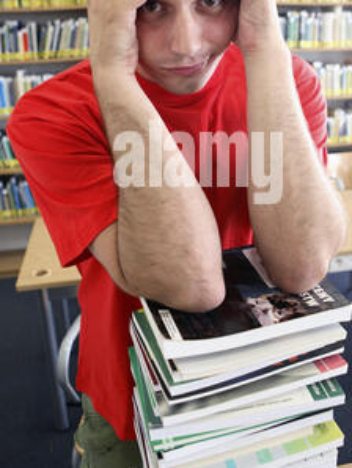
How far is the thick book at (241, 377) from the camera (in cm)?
54.6
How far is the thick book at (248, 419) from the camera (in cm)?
56.5
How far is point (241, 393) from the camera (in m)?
0.560
